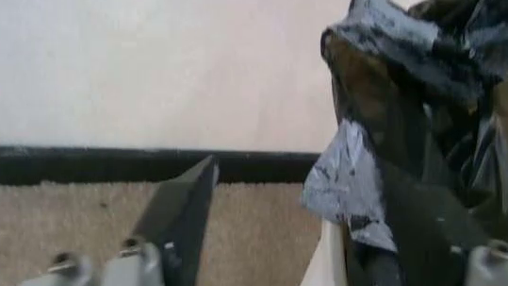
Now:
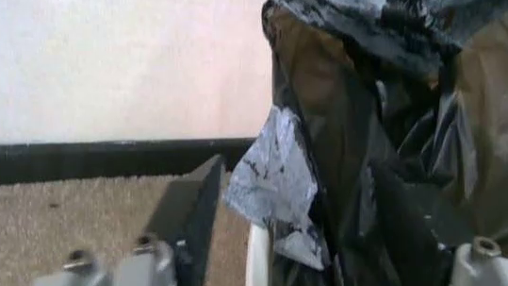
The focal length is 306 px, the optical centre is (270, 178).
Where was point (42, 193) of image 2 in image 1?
[93, 193]
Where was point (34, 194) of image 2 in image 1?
[86, 194]
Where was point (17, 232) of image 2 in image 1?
[71, 229]
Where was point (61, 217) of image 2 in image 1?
[110, 217]
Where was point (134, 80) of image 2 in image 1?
[185, 94]
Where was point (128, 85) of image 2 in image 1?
[179, 98]
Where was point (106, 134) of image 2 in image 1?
[155, 142]
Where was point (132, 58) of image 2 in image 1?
[186, 74]
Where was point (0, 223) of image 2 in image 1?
[58, 218]
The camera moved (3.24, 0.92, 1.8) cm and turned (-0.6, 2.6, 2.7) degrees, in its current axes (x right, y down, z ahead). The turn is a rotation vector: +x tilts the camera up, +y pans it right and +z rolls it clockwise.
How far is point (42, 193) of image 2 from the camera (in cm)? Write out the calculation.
Same point in image 1: (93, 193)
Lens distortion: small
Without the rotation = (93, 193) rotated by (0.6, -2.6, -2.7) degrees = (75, 199)
Disparity in x = 75 - 42 = 33 px
Pixels from centre = 75 - 270 = -195 px
Depth = (focal length * move right - pixels from centre * move ahead) / disparity = (306 * 3.24 - (-195) * 1.8) / 33 = (991.44 - (-351)) / 33 = 1342.44 / 33 = 40.7 cm
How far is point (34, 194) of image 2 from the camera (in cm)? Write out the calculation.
Same point in image 1: (86, 194)
Lens distortion: small
Without the rotation = (86, 194) rotated by (0.6, -2.6, -2.7) degrees = (68, 200)
Disparity in x = 68 - 34 = 34 px
Pixels from centre = 68 - 270 = -202 px
Depth = (focal length * move right - pixels from centre * move ahead) / disparity = (306 * 3.24 - (-202) * 1.8) / 34 = (991.44 - (-363.6)) / 34 = 1355.04 / 34 = 39.9 cm
